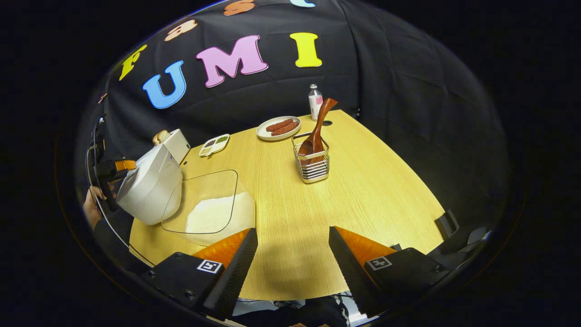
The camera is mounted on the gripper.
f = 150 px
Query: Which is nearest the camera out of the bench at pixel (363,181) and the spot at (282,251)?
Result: spot at (282,251)
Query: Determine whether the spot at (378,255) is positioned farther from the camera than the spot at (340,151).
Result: No.
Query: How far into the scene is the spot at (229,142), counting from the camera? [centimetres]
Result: 64.8
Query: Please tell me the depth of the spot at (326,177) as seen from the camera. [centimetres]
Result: 36.7
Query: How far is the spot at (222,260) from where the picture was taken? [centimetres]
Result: 7.6
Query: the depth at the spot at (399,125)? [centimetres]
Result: 69.3
